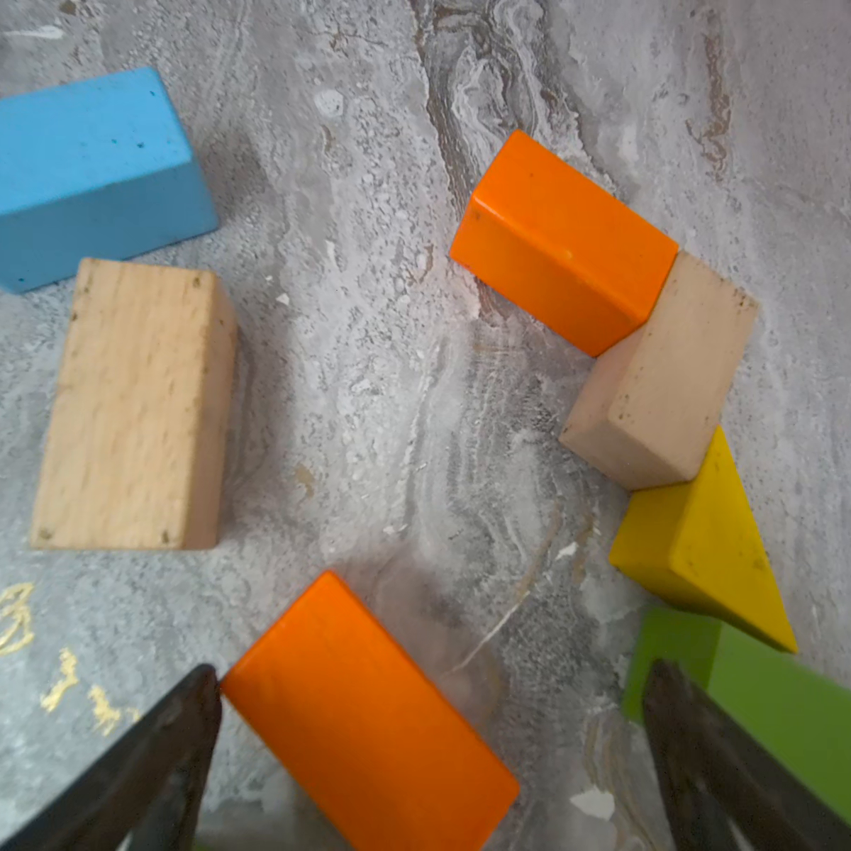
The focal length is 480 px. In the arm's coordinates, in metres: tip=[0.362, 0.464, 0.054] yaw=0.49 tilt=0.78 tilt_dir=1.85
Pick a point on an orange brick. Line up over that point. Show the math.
Orange brick: at (365, 722)
Going straight down, the gripper lands at: (434, 684)
Error right in the picture ~ -0.013 m
Error up in the picture ~ -0.005 m
Picture right, in the arm's axes = (cos(yaw), sin(yaw)) = (cos(0.49), sin(0.49)) = (0.882, 0.471)
Picture up, in the arm's axes = (-sin(yaw), cos(yaw)) = (-0.471, 0.882)
Move = error right * picture right + error up * picture up = -0.013 * (0.882, 0.471) + (-0.005) * (-0.471, 0.882) = (-0.009, -0.011) m
New position = tip + move = (0.362, 0.464) + (-0.009, -0.011) = (0.353, 0.453) m
Distance to move = sqrt((-0.009)**2 + (-0.011)**2) = 0.014 m
Lined up before the move (within 0.02 m)? 0.014 < 0.02, so yes
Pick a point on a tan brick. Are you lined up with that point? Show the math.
Tan brick: at (136, 405)
Going straight down, the gripper lands at: (434, 684)
Error right in the picture ~ -0.065 m
Error up in the picture ~ 0.053 m
Picture right, in the arm's axes = (cos(yaw), sin(yaw)) = (cos(0.49), sin(0.49)) = (0.882, 0.471)
Picture up, in the arm's axes = (-sin(yaw), cos(yaw)) = (-0.471, 0.882)
Move = error right * picture right + error up * picture up = -0.065 * (0.882, 0.471) + 0.053 * (-0.471, 0.882) = (-0.082, 0.016) m
New position = tip + move = (0.362, 0.464) + (-0.082, 0.016) = (0.280, 0.480) m
Distance to move = sqrt((-0.082)**2 + 0.016**2) = 0.084 m
Lined up (within 0.02 m)? 0.084 >= 0.02, so no
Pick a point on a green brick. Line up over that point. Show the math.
Green brick: at (815, 722)
Going straight down, the gripper lands at: (434, 684)
Error right in the picture ~ 0.096 m
Error up in the picture ~ -0.011 m
Picture right, in the arm's axes = (cos(yaw), sin(yaw)) = (cos(0.49), sin(0.49)) = (0.882, 0.471)
Picture up, in the arm's axes = (-sin(yaw), cos(yaw)) = (-0.471, 0.882)
Move = error right * picture right + error up * picture up = 0.096 * (0.882, 0.471) + (-0.011) * (-0.471, 0.882) = (0.090, 0.036) m
New position = tip + move = (0.362, 0.464) + (0.090, 0.036) = (0.452, 0.500) m
Distance to move = sqrt(0.090**2 + 0.036**2) = 0.097 m
Lined up before the move (within 0.02 m)? 0.097 >= 0.02, so no
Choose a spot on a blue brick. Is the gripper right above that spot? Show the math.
Blue brick: at (54, 172)
Going straight down, the gripper lands at: (434, 684)
Error right in the picture ~ -0.090 m
Error up in the picture ~ 0.103 m
Picture right, in the arm's axes = (cos(yaw), sin(yaw)) = (cos(0.49), sin(0.49)) = (0.882, 0.471)
Picture up, in the arm's axes = (-sin(yaw), cos(yaw)) = (-0.471, 0.882)
Move = error right * picture right + error up * picture up = -0.090 * (0.882, 0.471) + 0.103 * (-0.471, 0.882) = (-0.128, 0.048) m
New position = tip + move = (0.362, 0.464) + (-0.128, 0.048) = (0.234, 0.512) m
Distance to move = sqrt((-0.128)**2 + 0.048**2) = 0.137 m
Lined up (within 0.02 m)? 0.137 >= 0.02, so no
